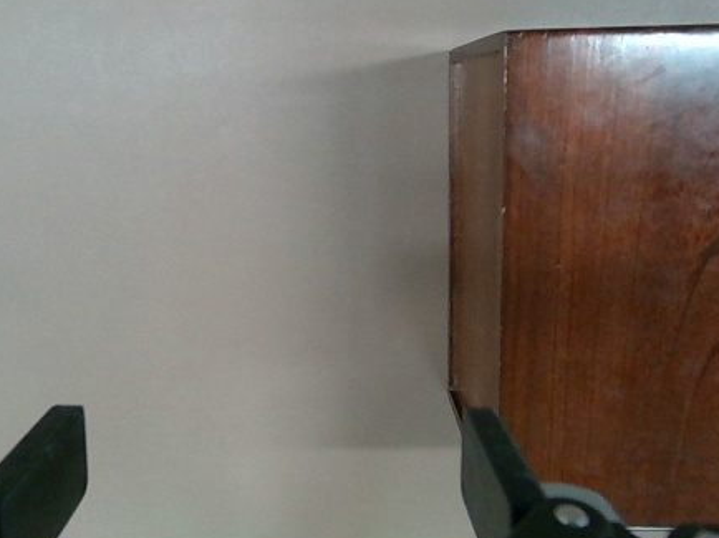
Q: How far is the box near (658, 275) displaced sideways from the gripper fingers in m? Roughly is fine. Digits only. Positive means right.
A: +0.24
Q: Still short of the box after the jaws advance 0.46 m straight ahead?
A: no
